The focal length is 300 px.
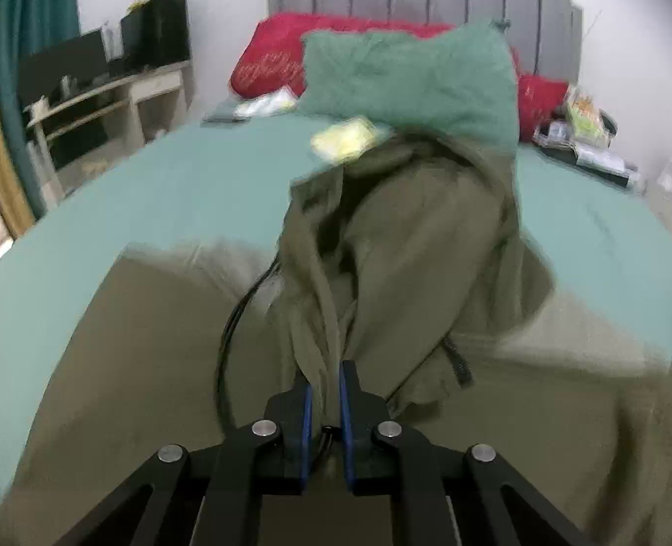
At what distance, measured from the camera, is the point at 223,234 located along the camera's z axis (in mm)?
307

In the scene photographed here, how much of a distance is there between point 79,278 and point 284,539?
33.7 cm

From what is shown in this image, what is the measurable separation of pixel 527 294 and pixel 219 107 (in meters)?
1.095

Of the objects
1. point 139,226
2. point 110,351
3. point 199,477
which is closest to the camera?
point 199,477

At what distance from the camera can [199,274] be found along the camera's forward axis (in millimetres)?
211

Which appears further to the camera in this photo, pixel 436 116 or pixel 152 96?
pixel 152 96

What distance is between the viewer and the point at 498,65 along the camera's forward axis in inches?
20.22

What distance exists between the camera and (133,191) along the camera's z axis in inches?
16.68

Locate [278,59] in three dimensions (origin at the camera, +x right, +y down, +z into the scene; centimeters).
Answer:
(-18.7, -74.2, 84.1)

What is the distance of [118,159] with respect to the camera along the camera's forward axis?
1.209 metres

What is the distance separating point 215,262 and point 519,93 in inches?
35.19

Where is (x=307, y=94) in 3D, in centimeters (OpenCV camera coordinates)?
(-8.0, -53.7, 79.1)

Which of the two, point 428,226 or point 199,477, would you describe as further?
point 428,226

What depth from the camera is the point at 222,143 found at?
1.941 feet

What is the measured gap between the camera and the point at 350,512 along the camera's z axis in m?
0.111

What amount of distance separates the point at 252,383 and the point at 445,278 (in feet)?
0.405

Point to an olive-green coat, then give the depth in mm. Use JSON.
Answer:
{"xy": [415, 262], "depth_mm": 162}

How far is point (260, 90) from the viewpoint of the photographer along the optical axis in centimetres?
89.8
